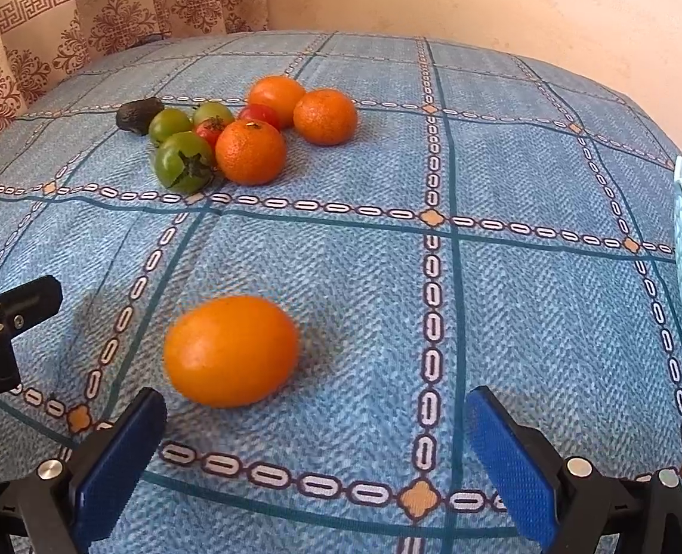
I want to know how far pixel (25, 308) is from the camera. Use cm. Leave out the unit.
10.7

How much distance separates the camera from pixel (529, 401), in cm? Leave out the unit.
11.7

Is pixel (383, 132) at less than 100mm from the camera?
No

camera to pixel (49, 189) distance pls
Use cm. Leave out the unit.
19.4

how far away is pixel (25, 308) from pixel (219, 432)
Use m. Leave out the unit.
0.095

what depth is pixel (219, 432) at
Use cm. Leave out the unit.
11.0

